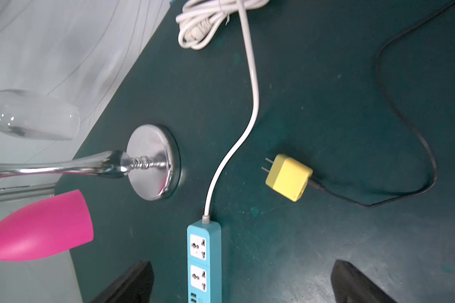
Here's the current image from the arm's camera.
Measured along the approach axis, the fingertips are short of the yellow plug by 0.142 meters.
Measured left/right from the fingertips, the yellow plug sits 0.062 meters right.
